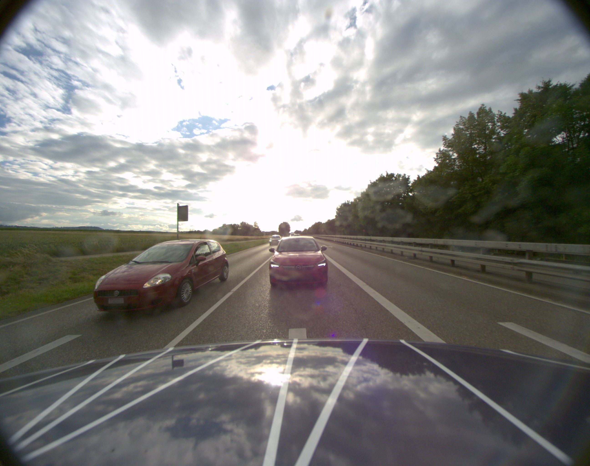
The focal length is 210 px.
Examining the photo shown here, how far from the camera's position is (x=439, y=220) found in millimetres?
26991

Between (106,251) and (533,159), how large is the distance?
30.1 m

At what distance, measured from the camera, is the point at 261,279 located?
7743 millimetres

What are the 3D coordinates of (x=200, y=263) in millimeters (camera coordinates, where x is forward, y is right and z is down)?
(5150, -2386, 700)

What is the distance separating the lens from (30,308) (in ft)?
16.4

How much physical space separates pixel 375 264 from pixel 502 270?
5.05 metres

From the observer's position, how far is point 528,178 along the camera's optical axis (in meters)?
13.1

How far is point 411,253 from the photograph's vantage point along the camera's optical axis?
1033cm

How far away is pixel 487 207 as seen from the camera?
17.8 m

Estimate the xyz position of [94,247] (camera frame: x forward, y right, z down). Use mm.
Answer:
(15565, -15167, 887)

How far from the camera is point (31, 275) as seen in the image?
798 centimetres

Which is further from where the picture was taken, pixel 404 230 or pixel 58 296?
pixel 404 230

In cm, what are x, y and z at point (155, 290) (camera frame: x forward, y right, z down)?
(406, -276, 108)

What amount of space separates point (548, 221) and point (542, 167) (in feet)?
15.7

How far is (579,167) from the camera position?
12016mm

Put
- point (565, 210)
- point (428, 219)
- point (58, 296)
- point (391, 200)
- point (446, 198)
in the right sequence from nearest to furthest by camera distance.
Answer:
point (58, 296) < point (565, 210) < point (446, 198) < point (428, 219) < point (391, 200)

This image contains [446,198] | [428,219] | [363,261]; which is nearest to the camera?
[363,261]

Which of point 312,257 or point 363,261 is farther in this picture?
point 363,261

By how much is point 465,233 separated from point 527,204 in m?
7.89

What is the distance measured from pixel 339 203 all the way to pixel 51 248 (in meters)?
70.5

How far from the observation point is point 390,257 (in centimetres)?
1231

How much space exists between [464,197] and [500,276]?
49.4 ft

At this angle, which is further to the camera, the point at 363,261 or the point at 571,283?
the point at 363,261
